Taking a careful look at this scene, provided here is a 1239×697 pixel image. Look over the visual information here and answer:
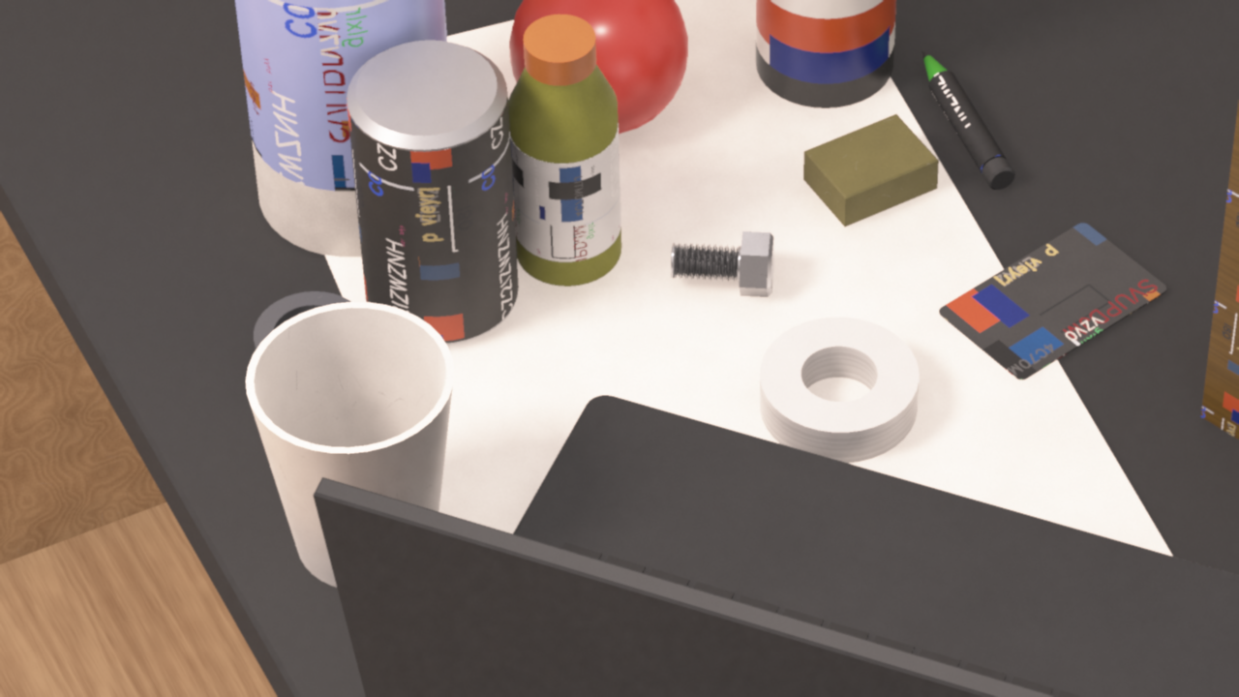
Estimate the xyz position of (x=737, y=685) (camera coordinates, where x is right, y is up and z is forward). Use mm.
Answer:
(41, -116, 1400)

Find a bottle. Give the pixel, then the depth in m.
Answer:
(564,156), 1.695 m

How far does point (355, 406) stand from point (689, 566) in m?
0.15

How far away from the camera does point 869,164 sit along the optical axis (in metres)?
1.77

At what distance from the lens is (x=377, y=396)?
1.64 metres

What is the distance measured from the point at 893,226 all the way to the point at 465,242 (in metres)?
0.20

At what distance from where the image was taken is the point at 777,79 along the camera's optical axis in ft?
5.99

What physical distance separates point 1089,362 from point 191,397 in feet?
1.25

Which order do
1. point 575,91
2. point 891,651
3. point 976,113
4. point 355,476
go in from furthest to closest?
point 976,113 > point 575,91 > point 355,476 > point 891,651

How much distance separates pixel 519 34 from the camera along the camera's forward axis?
5.854ft

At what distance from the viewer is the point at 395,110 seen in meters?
1.65

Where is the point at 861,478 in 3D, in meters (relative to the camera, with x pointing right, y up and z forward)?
(0.099, -0.053, 1.654)

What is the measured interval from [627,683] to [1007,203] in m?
0.43

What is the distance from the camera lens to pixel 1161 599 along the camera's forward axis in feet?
5.27

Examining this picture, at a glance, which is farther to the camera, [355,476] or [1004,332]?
[1004,332]

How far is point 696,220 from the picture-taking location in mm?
1778

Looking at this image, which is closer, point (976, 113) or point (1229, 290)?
point (1229, 290)

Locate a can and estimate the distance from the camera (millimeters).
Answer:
(435, 186), 1656 millimeters

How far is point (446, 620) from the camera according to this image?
144.4 cm
